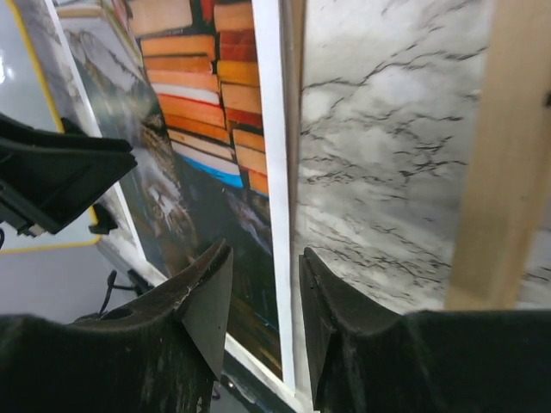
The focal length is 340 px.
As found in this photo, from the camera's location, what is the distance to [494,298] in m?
0.137

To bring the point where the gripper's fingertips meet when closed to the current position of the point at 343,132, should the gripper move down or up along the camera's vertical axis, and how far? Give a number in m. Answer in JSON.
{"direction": "up", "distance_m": 0.054}

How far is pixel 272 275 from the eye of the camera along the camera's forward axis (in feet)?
0.820

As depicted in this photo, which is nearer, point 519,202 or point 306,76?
point 519,202

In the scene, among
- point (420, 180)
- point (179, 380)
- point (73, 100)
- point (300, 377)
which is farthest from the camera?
point (73, 100)

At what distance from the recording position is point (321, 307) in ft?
0.272

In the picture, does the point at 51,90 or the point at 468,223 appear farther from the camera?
the point at 51,90

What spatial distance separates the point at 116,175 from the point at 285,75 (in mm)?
191

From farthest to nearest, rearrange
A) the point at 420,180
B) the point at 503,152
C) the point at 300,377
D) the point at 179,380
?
the point at 300,377, the point at 420,180, the point at 503,152, the point at 179,380

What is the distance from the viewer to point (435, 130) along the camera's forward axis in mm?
123

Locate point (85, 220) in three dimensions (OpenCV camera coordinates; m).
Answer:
(-0.291, 0.018, 0.506)

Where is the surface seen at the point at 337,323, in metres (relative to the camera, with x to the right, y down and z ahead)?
(0.012, 0.023, 0.067)

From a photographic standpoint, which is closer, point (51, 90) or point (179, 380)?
point (179, 380)

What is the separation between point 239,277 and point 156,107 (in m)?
0.153

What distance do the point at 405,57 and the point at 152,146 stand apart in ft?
0.769

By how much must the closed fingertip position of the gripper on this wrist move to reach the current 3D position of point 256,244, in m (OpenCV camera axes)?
(-0.010, 0.006, 0.096)

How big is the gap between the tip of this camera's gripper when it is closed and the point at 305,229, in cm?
5.9

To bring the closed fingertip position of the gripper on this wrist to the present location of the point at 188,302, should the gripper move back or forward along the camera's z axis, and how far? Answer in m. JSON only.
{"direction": "back", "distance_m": 0.063}

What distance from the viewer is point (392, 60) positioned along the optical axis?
0.122 metres

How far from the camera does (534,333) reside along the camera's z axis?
0.033 m

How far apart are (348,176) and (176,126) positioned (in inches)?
5.76

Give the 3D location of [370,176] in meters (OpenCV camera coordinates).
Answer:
(0.042, -0.015, 0.153)

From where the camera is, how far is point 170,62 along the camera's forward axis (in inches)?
8.42

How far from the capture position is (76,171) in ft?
0.861

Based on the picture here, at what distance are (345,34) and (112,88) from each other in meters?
0.244

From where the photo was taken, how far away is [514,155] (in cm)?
10.9

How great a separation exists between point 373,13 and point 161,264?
406 mm
